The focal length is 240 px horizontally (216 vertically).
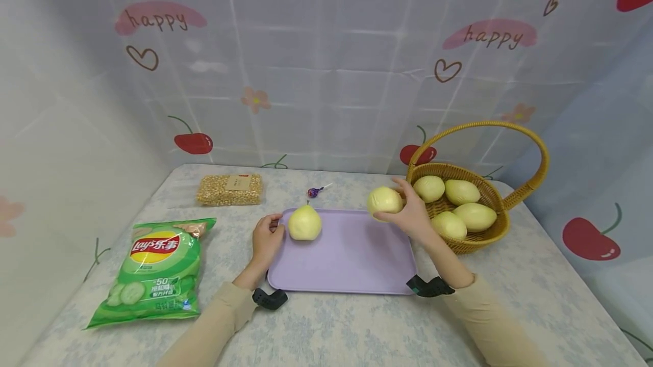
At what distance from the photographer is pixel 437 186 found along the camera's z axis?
1.987ft

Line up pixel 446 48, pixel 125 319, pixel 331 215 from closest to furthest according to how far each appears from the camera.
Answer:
pixel 125 319 → pixel 446 48 → pixel 331 215

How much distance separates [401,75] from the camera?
0.509 meters

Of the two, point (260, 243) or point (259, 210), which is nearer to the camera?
point (260, 243)

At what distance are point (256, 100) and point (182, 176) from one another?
339mm

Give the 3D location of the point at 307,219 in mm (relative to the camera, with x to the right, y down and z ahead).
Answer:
(-36, 86, 520)

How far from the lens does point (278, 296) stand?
43.5cm

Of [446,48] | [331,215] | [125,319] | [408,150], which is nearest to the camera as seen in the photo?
[125,319]

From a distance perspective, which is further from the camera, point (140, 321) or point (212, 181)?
point (212, 181)

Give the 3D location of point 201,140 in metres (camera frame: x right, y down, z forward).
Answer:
(-0.342, -0.134, 0.677)

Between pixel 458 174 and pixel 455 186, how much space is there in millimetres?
46

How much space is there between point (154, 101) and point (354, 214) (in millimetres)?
558

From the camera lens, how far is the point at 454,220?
0.518 m

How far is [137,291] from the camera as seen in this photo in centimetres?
39.8

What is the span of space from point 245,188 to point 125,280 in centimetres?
29.9

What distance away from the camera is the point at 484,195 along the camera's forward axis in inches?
24.19

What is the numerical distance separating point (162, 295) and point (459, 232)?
0.559 meters

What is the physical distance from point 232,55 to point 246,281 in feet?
1.599

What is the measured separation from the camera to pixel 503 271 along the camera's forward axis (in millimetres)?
513

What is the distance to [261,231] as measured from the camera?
1.679 feet

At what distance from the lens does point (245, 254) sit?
0.524m

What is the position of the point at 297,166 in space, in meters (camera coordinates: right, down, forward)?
(-0.081, -0.058, 0.735)

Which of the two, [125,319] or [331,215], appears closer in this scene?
[125,319]
